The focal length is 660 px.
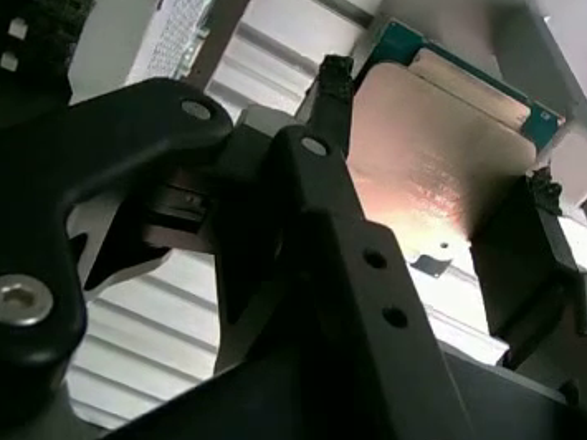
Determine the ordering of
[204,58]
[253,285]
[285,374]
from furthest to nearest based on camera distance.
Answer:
1. [204,58]
2. [253,285]
3. [285,374]

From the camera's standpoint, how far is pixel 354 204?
9.9 cm

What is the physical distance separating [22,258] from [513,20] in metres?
0.32

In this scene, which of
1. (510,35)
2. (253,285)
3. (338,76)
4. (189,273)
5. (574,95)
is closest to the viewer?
(253,285)

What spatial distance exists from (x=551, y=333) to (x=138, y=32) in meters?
0.14

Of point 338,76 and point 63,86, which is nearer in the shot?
point 338,76

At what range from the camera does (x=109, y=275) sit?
0.343 ft

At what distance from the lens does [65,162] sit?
0.09 meters

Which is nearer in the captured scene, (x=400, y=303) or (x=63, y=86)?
(x=400, y=303)

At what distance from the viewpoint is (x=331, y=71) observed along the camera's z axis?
139 millimetres

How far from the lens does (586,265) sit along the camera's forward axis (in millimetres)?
422

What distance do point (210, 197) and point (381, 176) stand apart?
0.05m

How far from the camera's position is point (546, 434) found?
8.0 cm

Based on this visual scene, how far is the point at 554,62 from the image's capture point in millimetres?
266

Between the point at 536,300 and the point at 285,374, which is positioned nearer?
the point at 285,374

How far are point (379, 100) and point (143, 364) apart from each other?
0.44m

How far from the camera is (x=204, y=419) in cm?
6.6

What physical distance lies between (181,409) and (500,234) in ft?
0.32

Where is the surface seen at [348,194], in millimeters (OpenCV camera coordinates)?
(8, -4, 100)

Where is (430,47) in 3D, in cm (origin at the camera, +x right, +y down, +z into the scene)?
(2.8, -3.5, 13.1)

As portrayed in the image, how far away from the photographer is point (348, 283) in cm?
7.8

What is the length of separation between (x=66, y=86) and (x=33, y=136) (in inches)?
11.95

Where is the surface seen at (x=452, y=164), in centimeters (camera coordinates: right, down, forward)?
(3.5, -1.2, 14.3)
